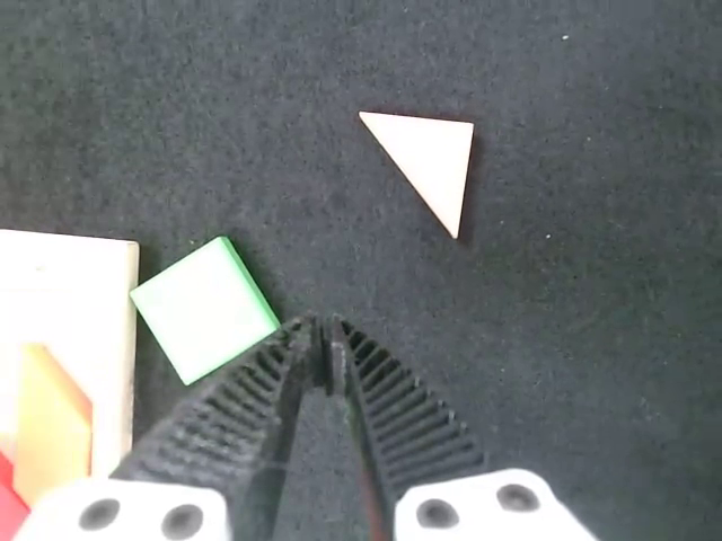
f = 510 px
Prompt: Does the gap between the lens and the spot at (79, 303) exceed 0.3 m?
Response: nope

Prompt: Does the gap between the lens and the spot at (661, 449) exceed 0.3 m?
Response: nope

Prompt: Does the gap between the lens and the spot at (182, 154) exceed 0.4 m?
Response: nope

Prompt: Does the gap between the lens and the spot at (237, 27) exceed 0.2 m?
Response: nope

Prompt: Does the gap between the lens and the spot at (23, 298) exceed 0.3 m?
Response: nope

Prompt: Does the gap between the lens and the spot at (498, 148) exceed 0.089 m?
Response: yep

Prompt: how far away is the spot at (45, 295) from the camera in this shot
(in m)
Response: 0.172 m

